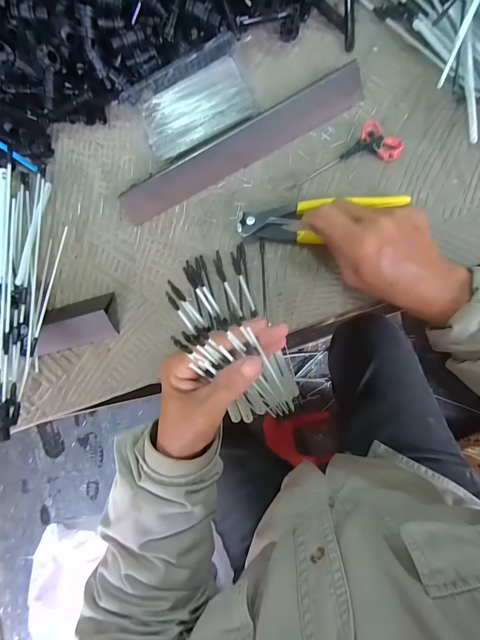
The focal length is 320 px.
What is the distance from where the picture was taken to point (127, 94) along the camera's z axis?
14.69 inches

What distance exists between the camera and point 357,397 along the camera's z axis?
52.2cm

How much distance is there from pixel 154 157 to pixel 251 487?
0.471m

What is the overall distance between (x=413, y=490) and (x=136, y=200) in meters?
0.460

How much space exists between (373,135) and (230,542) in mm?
566

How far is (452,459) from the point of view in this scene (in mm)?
445

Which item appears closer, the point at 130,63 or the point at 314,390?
the point at 130,63

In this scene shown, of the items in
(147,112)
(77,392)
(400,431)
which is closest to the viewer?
(77,392)

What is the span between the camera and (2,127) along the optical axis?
412 millimetres

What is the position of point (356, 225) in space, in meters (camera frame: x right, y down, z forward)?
(0.090, -0.073, 0.242)

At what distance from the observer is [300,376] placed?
3.564 feet

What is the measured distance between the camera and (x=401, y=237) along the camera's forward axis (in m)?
0.247

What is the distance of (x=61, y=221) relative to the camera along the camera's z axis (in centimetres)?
39.4

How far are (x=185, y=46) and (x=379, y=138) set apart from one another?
0.242m

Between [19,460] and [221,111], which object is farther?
[19,460]

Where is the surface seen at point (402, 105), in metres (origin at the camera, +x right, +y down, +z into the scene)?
(0.170, -0.225, 0.331)

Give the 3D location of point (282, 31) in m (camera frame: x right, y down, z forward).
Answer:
(0.048, -0.328, 0.360)

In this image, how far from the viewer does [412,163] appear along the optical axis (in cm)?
31.8

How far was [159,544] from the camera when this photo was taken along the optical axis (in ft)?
0.818

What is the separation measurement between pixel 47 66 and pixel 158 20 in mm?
137

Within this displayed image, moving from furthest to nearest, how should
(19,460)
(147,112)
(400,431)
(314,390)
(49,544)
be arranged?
(19,460) > (314,390) > (49,544) > (400,431) > (147,112)

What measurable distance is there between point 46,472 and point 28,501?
12.0cm

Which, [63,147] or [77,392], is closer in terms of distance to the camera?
[77,392]
